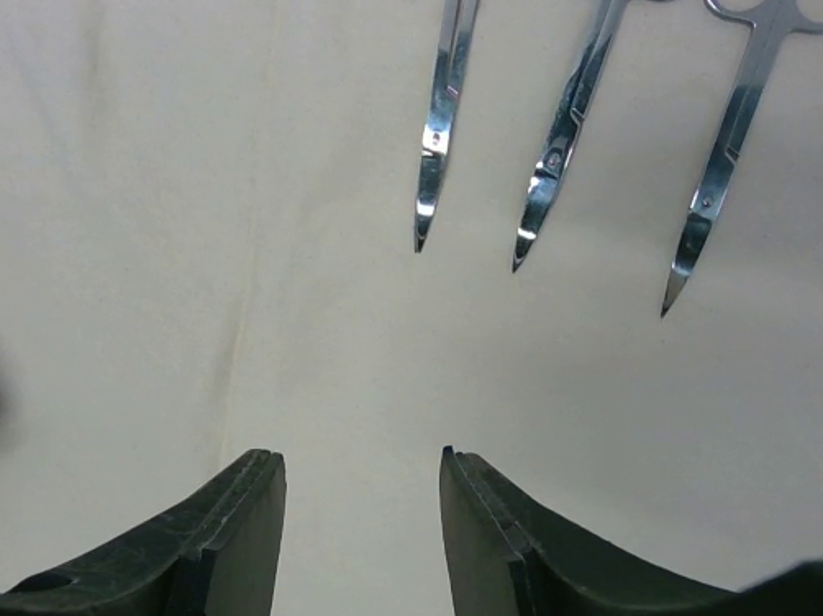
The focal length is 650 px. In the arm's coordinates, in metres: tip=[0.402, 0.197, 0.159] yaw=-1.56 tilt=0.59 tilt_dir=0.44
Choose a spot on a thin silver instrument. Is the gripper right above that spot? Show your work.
Thin silver instrument: at (779, 17)
Where the gripper would land: (447, 309)
Error right in the picture ≈ 0.110 m
Error up in the picture ≈ 0.112 m
Picture right, in the arm's axes = (cos(yaw), sin(yaw)) = (cos(-1.56), sin(-1.56)) = (0.011, -1.000)
Picture up, in the arm's axes = (-sin(yaw), cos(yaw)) = (1.000, 0.011)
Move = error right × picture right + error up × picture up = 0.110 × (0.011, -1.000) + 0.112 × (1.000, 0.011) = (0.113, -0.109) m
Target = tip + move = (0.402, 0.197) + (0.113, -0.109) = (0.515, 0.088) m
Distance to move = √(0.113² + (-0.109)²) = 0.157 m
Lined up (within 0.02 m)? 0.157 ≥ 0.02, so no
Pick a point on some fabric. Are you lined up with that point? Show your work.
Fabric: at (145, 189)
Where the gripper would land: (447, 309)
Error right in the picture ≈ -0.145 m
Error up in the picture ≈ 0.050 m
Picture right, in the arm's axes = (cos(yaw), sin(yaw)) = (cos(-1.56), sin(-1.56)) = (0.011, -1.000)
Picture up, in the arm's axes = (-sin(yaw), cos(yaw)) = (1.000, 0.011)
Move = error right × picture right + error up × picture up = -0.145 × (0.011, -1.000) + 0.050 × (1.000, 0.011) = (0.048, 0.146) m
Target = tip + move = (0.402, 0.197) + (0.048, 0.146) = (0.450, 0.343) m
Distance to move = √(0.048² + 0.146²) = 0.154 m
Lined up (within 0.02 m)? 0.154 ≥ 0.02, so no
